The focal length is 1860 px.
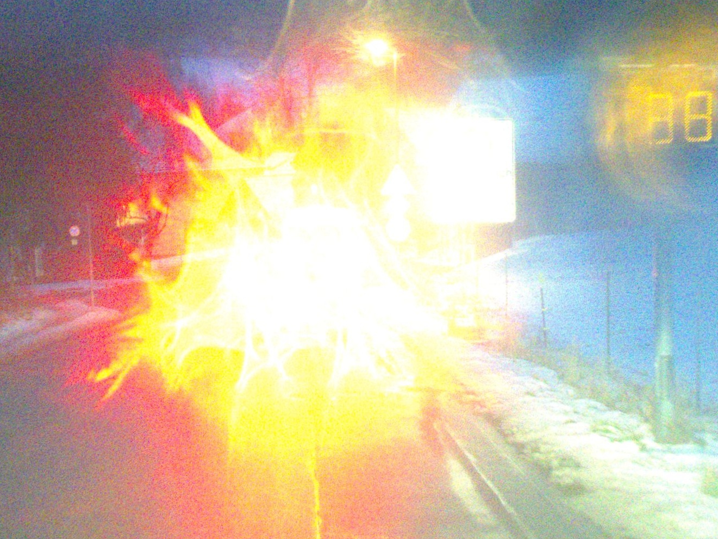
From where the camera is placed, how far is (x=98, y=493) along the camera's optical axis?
11.9 m

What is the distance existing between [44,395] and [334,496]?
10.0 metres

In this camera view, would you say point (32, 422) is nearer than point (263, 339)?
Yes

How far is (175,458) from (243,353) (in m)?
12.0

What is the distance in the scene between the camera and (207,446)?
558 inches

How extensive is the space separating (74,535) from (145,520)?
0.59m

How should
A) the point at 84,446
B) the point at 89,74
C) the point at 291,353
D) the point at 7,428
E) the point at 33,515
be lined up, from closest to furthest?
the point at 33,515
the point at 84,446
the point at 7,428
the point at 291,353
the point at 89,74

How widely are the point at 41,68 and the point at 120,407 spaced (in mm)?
31953

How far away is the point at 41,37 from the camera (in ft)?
159

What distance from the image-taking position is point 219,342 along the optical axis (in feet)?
84.8

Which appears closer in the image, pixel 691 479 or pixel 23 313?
pixel 691 479

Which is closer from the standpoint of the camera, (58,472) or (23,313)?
(58,472)

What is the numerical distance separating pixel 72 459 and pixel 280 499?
3.04m

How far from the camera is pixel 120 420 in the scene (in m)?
16.9

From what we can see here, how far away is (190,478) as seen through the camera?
39.9ft

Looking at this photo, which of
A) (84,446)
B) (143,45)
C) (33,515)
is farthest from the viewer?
(143,45)

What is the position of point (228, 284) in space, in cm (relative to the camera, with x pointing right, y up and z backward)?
(-183, -21, -2594)

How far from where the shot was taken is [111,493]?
1179 cm

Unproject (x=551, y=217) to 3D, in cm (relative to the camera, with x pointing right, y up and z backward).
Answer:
(297, 80, -2876)

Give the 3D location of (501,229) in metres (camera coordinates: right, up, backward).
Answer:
(2.19, 0.62, -28.81)

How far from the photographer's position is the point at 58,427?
16810 millimetres

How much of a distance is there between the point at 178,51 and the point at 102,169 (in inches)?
1224

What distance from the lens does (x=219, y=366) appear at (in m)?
25.8
